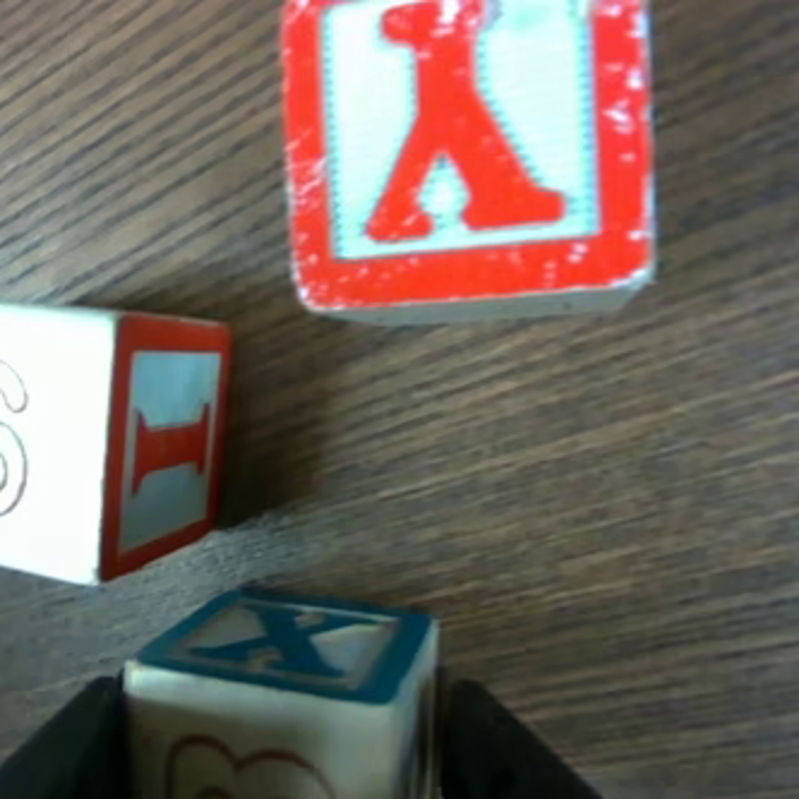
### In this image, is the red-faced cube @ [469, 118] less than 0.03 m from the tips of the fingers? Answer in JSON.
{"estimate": false}

